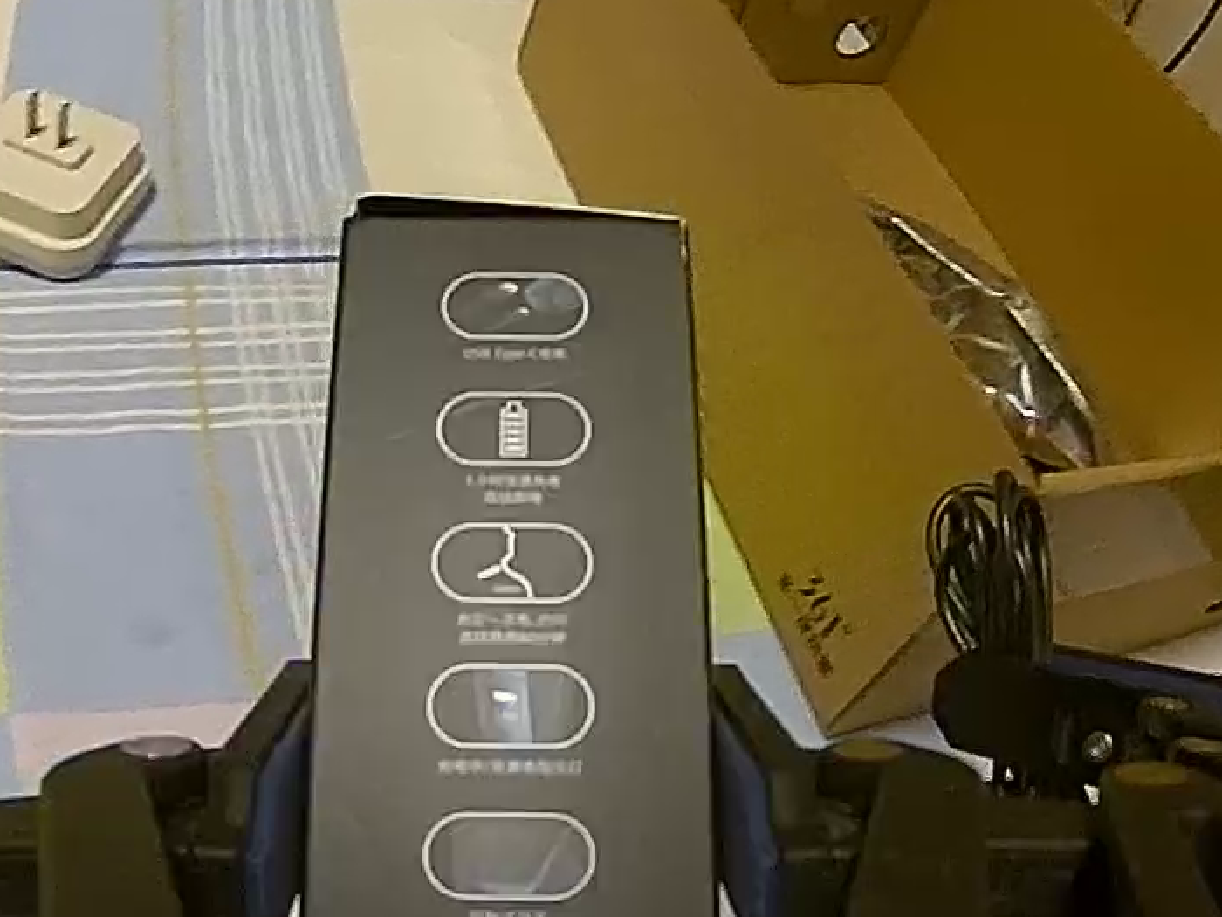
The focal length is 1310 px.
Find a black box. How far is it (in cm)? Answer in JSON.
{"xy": [510, 882], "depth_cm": 12.0}
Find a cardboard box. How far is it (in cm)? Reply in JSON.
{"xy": [1208, 322], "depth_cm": 47.6}
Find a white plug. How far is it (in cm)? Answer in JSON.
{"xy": [44, 187], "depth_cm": 42.4}
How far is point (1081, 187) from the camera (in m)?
0.54
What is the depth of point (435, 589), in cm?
13.4
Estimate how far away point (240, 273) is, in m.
0.46
